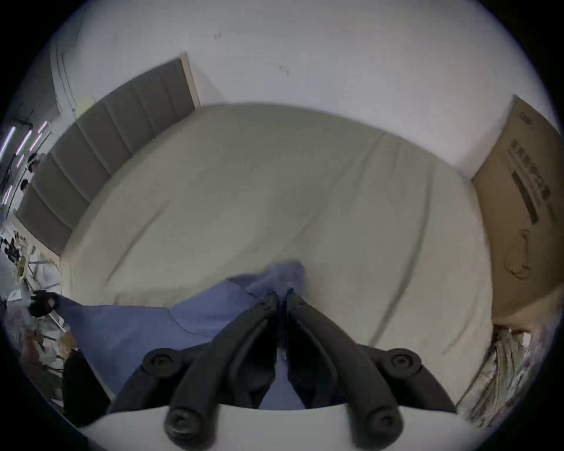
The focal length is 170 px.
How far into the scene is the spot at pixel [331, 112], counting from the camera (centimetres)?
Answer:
It's roughly 56.2 centimetres from the lens.
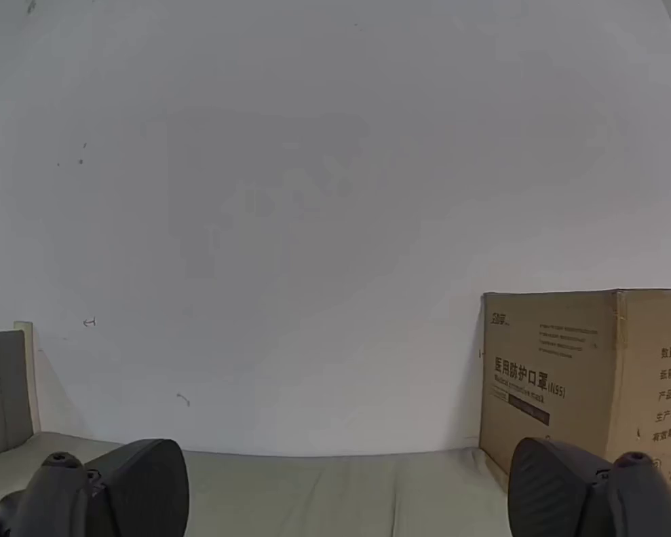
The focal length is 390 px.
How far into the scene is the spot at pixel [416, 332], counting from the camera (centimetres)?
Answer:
It's roughly 113.2 centimetres from the lens.
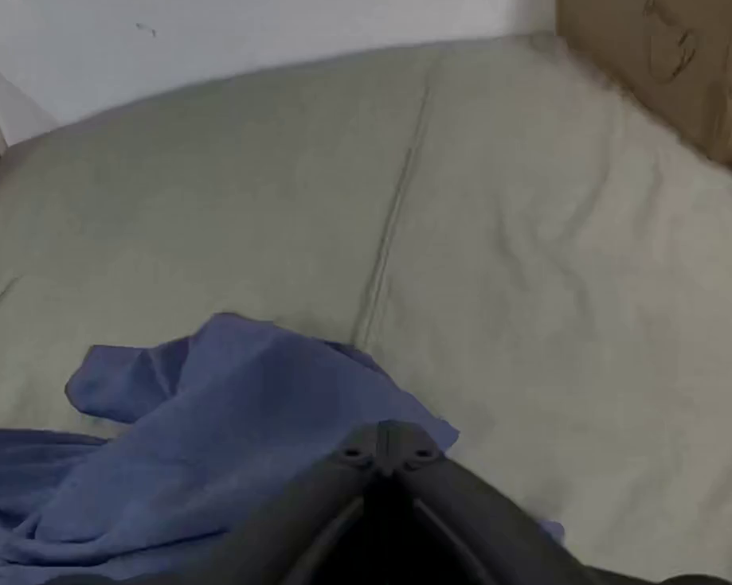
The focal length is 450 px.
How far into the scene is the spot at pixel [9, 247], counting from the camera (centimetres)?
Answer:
It's roughly 55.7 centimetres from the lens.
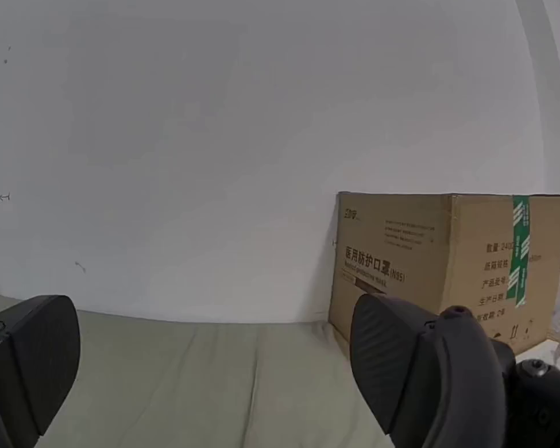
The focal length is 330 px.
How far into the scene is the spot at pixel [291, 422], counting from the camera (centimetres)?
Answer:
It's roughly 62.4 centimetres from the lens.
